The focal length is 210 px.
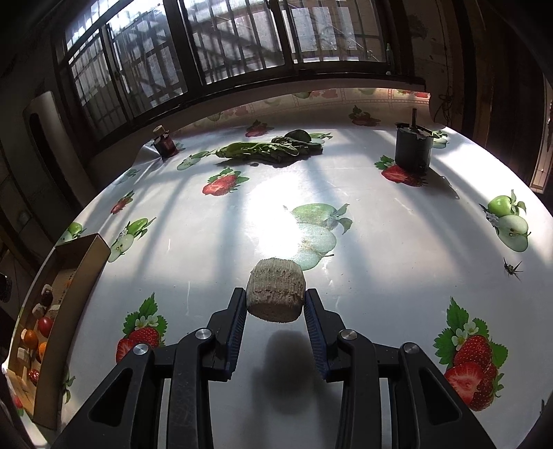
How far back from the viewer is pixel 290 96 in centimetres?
45.4

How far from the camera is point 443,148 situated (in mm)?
273

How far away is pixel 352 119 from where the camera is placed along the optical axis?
42.9 centimetres

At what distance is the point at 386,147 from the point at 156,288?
397 mm

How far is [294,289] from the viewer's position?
10.8cm

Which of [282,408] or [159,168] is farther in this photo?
[159,168]

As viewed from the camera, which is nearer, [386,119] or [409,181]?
[409,181]

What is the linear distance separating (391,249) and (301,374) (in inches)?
4.93

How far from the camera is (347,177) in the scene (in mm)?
259

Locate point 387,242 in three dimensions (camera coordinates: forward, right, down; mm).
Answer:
(172, 104, 3)

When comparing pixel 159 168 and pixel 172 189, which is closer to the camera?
pixel 172 189

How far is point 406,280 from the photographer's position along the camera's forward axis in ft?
0.46

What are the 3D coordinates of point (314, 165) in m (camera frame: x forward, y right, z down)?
(0.295, 0.061, -0.107)

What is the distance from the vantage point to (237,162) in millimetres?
366

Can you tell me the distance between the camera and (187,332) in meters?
0.15

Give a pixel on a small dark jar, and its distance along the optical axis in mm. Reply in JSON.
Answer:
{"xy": [165, 141], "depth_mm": 521}

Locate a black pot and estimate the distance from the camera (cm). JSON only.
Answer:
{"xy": [413, 147], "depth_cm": 22.1}

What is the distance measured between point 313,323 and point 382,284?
8.6 centimetres

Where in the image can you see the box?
[74, 263]

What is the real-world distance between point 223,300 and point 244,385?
73mm
